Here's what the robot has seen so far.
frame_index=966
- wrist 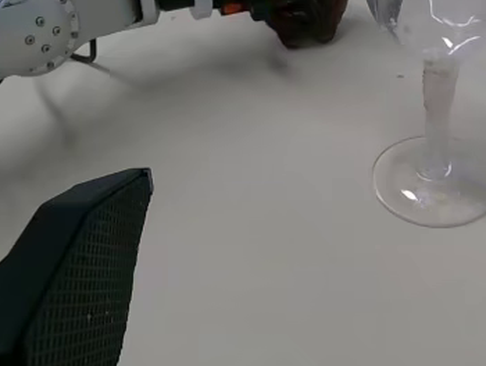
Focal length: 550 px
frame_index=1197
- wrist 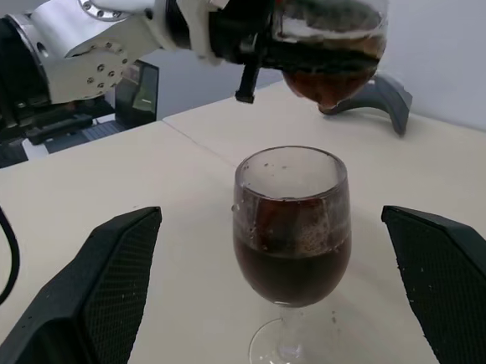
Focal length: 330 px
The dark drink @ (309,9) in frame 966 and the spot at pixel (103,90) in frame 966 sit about 6.4 inches from each other.
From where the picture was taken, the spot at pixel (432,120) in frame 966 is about 9.9 inches away.
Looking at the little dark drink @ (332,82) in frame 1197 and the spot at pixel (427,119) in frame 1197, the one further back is the spot at pixel (427,119) in frame 1197.
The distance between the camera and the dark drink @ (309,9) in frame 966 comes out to 14.9 inches.
